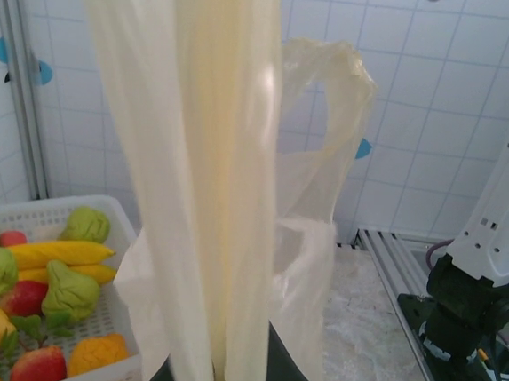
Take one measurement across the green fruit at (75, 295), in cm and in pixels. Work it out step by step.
Actual span ≈ 6.3 cm
Edge pixels: (48, 287), (97, 302)
Span in the image = √((97 − 48)² + (302 − 287)²) = 51 px
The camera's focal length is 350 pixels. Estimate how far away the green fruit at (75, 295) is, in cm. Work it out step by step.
Distance = focal length × actual span ÷ span in the image = 350 × 6.3 ÷ 51 = 43.2 cm
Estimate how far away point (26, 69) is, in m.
0.680
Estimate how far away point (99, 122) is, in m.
0.731
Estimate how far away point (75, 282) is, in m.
0.441
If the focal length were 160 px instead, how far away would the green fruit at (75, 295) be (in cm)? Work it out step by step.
Distance = focal length × actual span ÷ span in the image = 160 × 6.3 ÷ 51 = 19.8 cm
